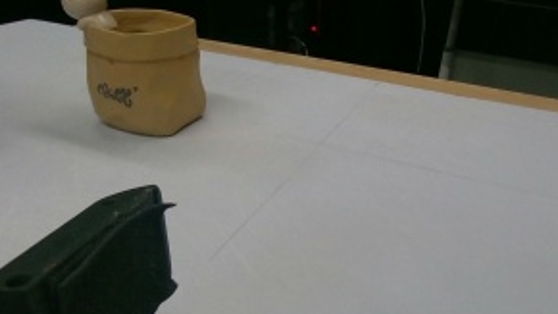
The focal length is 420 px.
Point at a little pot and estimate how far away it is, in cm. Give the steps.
Location: (143, 74)
Edges: (87, 77), (198, 68)
Apparent size = √((198 − 87)² + (77 − 68)²) = 111 px
True size ≈ 7.9 cm
Depth = focal length × true size / apparent size = 420 × 7.9 / 111 = 29.9 cm
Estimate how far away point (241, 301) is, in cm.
18.8
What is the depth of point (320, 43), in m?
1.958
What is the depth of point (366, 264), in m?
0.210
